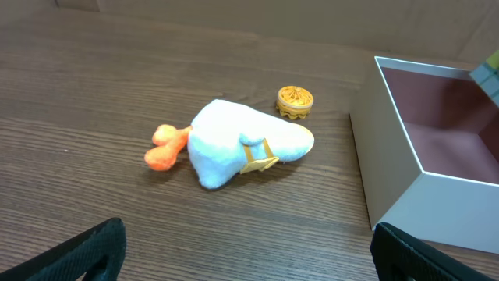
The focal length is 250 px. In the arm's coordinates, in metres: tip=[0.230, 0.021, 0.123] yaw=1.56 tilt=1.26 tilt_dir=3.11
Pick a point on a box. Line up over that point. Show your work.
Box: at (425, 113)
Spot straight below the gripper: below the image
Gap right in the image ≈ 0.260 m
Gap up in the image ≈ 0.244 m
Image right, in the arm's axes = (cos(yaw), sin(yaw)) = (cos(1.56), sin(1.56)) = (0.011, 1.000)
Image up, in the arm's axes = (-sin(yaw), cos(yaw)) = (-1.000, 0.011)
Move = gap right × image right + gap up × image up = 0.260 × (0.011, 1.000) + 0.244 × (-1.000, 0.011) = (-0.241, 0.263) m
Goal = tip + move = (0.230, 0.021) + (-0.241, 0.263) = (-0.011, 0.284) m
Distance to move = √((-0.241)² + 0.263²) = 0.357 m
Lined up to begin with (within 0.02 m)? 0.357 ≥ 0.02, so no
